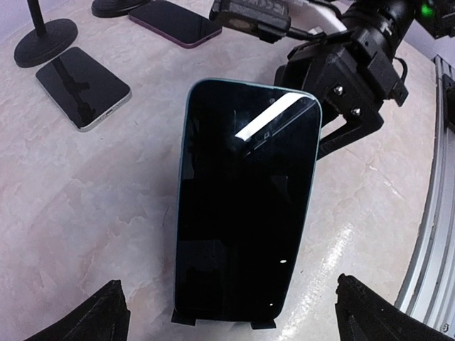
In photo terms, if a rope tied to the stand at column 50, row 39 is pulled rightwards, does the stand at column 50, row 39 move away from the centre or toward the centre?
toward the centre
If this photo were printed and then turned round through a full circle, which side would the phone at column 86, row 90 be on, right or left?
left
